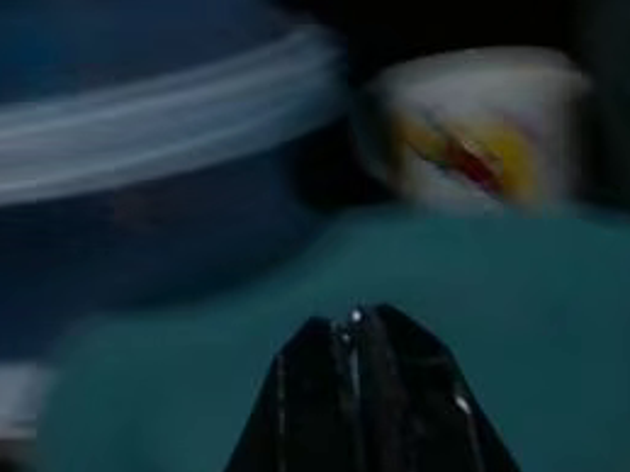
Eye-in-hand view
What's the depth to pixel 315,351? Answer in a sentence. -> Relative to the camera, pixel 315,351 sits at a depth of 10 cm.
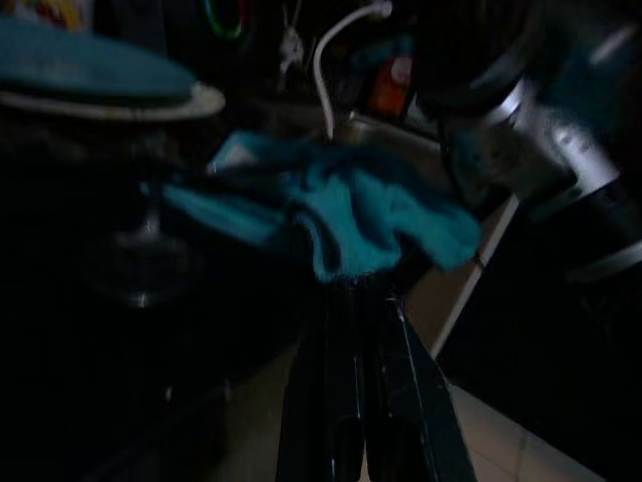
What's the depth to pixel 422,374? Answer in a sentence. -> Relative to the camera, pixel 422,374 sits at a depth of 7 cm.
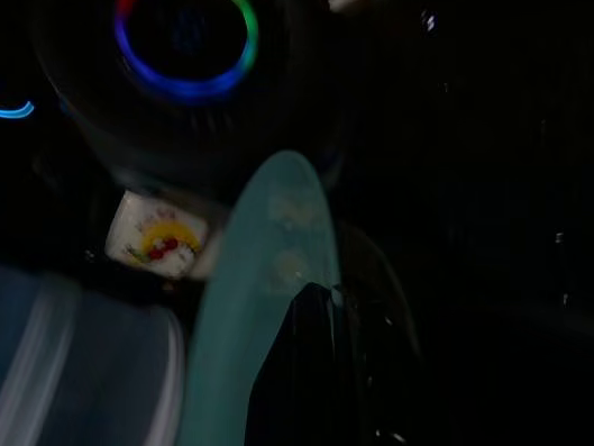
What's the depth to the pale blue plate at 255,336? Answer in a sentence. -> Relative to the camera, the pale blue plate at 255,336 sits at a depth of 21 cm.
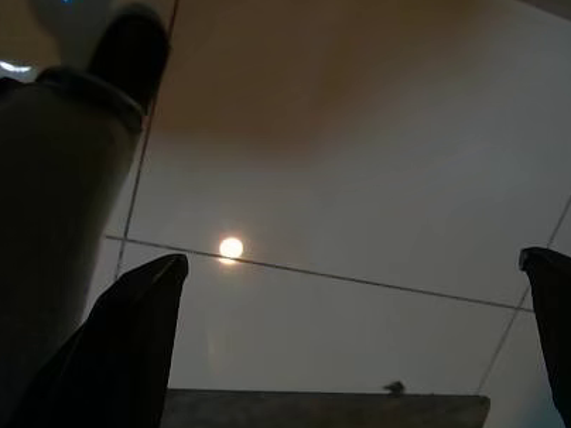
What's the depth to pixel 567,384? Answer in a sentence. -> Relative to the camera, pixel 567,384 sits at a depth of 9 cm.
